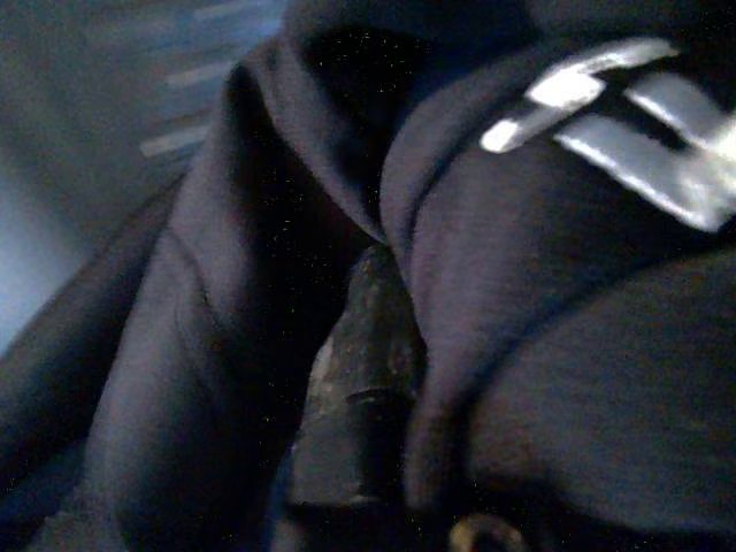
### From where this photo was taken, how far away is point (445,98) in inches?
3 in, roughly.

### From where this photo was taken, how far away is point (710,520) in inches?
2 in, roughly.

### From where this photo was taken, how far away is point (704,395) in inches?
2 in, roughly.

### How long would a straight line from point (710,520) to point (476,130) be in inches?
They're about 2 in apart.

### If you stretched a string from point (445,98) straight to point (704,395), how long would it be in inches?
Close to 2 in.

